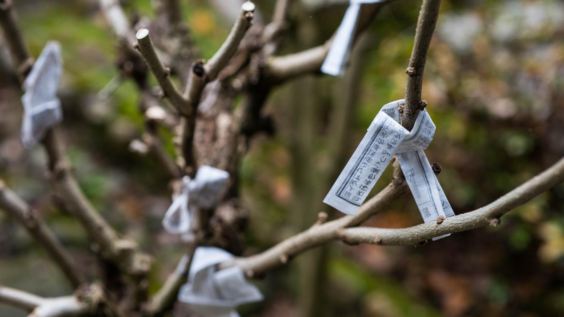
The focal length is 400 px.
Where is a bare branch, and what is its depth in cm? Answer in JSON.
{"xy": [316, 234], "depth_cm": 33.9}
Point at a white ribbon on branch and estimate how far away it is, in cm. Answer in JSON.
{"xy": [382, 155], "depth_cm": 25.6}
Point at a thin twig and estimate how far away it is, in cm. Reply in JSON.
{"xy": [89, 213], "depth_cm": 46.5}
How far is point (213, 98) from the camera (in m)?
0.483
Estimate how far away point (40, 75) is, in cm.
42.6
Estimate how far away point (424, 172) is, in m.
0.264
